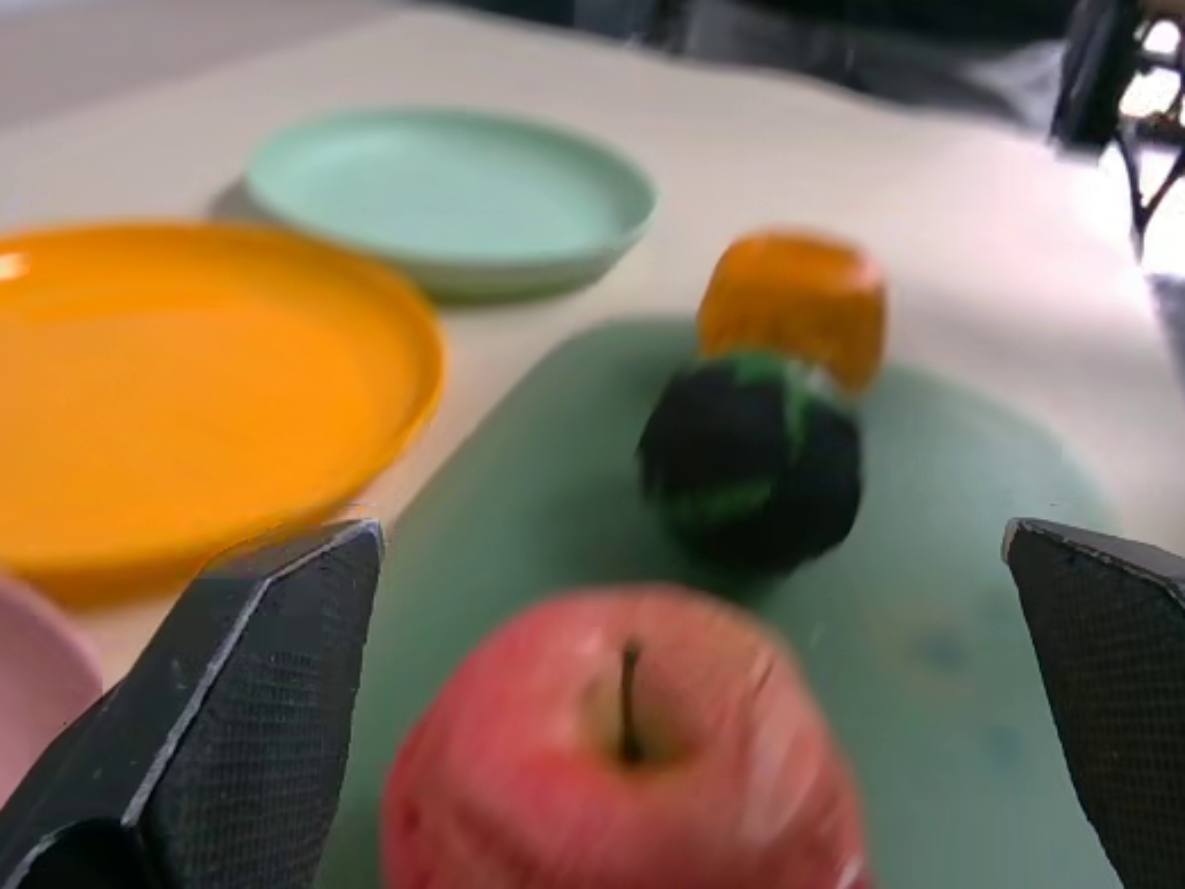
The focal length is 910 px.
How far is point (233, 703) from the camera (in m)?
0.065
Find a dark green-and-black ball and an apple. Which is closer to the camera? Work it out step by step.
Dark green-and-black ball: pixel (753, 436), depth ≈ 22.6 cm
Apple: pixel (620, 810), depth ≈ 11.9 cm
Depths: 11.9 < 22.6
Answer: apple
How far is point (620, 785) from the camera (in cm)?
12.3
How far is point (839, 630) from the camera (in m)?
0.247
